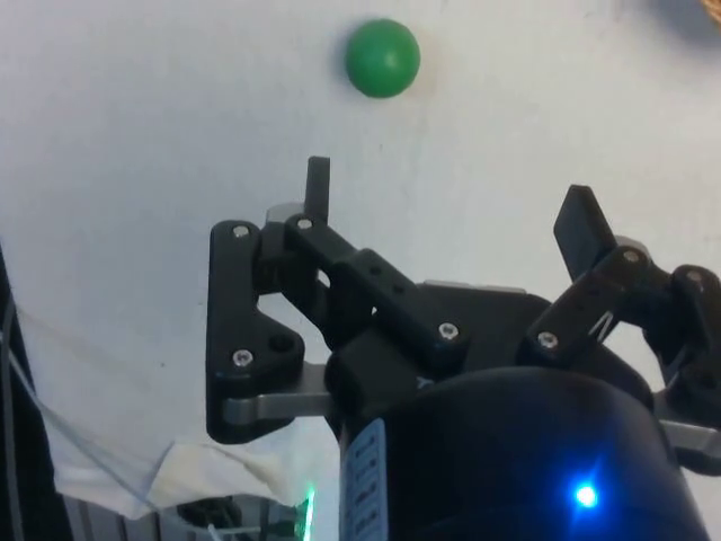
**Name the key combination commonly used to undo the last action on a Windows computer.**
Ctrl+Z

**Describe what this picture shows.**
A black robotic gripper with open fingers is over a white surface with a small green ball on it, and some cables are visible at the lower left.

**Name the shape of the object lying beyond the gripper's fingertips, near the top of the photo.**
Round, like a ball

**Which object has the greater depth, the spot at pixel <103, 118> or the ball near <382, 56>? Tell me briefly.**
the spot at pixel <103, 118>

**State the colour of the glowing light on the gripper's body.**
Blue

